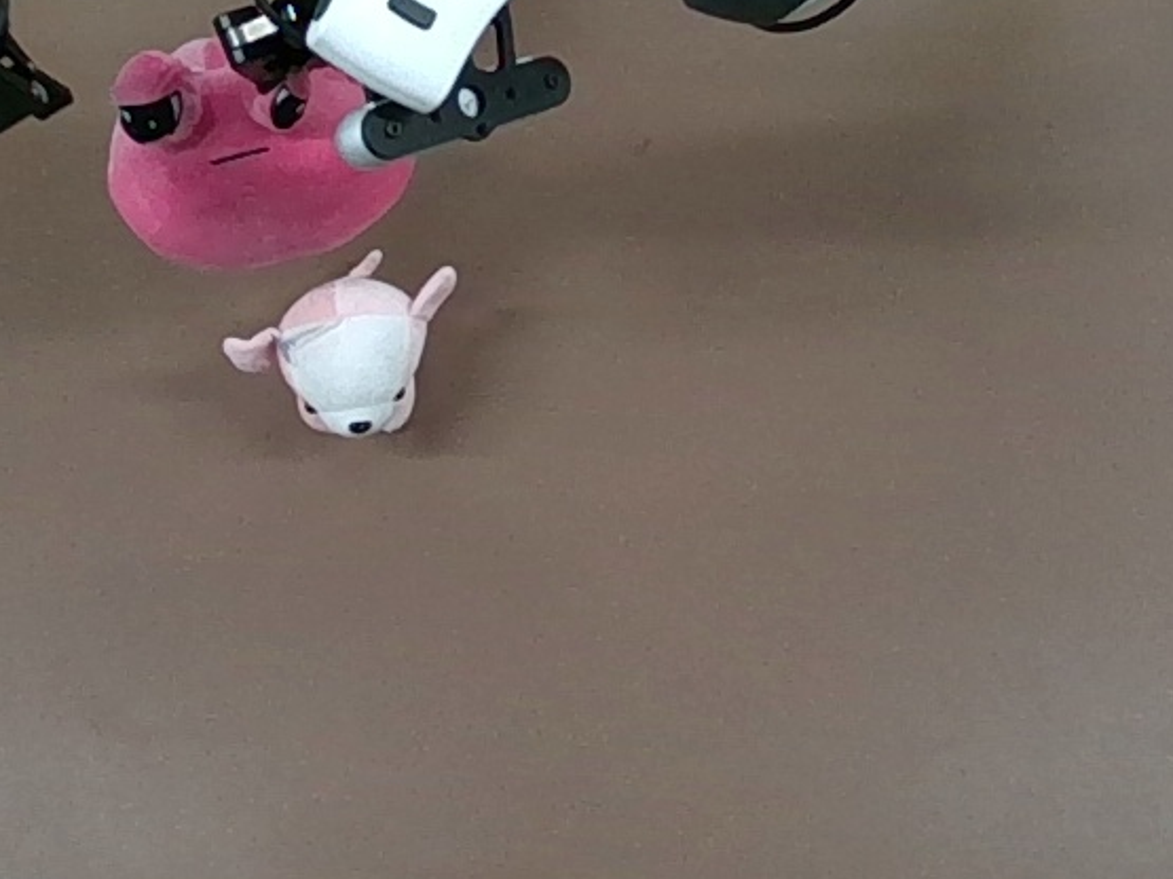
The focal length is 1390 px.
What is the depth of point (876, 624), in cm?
104.9
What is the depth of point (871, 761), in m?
1.01
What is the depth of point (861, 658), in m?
1.04
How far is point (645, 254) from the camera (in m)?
1.16
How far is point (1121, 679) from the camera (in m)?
1.03
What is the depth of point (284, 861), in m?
1.00
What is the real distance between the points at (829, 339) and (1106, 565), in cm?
26.8
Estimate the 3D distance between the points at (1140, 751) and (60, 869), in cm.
78.5
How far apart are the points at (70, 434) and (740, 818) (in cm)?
59.3
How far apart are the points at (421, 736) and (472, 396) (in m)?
0.27
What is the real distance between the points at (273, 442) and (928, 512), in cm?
51.6
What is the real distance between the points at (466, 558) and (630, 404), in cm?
18.0
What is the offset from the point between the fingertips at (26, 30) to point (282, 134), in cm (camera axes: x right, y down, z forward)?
12.2, 4.3, 7.6
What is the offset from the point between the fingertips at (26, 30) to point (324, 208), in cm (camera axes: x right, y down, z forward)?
14.0, 8.1, 13.1
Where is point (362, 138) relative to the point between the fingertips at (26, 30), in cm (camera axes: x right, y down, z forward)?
18.2, 6.9, -10.0
